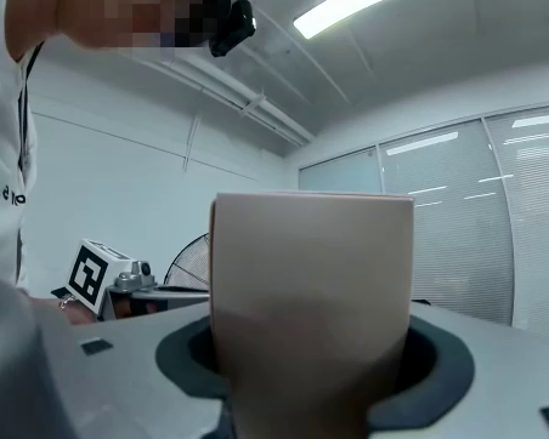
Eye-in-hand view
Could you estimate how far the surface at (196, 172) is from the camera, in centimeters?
Roughly 179.0 centimeters from the viewpoint.
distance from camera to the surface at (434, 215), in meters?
Roughly 1.237 meters from the viewpoint.
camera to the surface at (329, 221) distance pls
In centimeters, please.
The surface at (329, 221) sits about 6.9 centimeters away.
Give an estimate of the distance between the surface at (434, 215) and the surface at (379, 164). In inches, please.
That's roughly 29.8 inches.
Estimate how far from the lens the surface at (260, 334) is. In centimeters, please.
About 7.7 centimeters from the camera.
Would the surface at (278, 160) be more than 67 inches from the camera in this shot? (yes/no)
yes
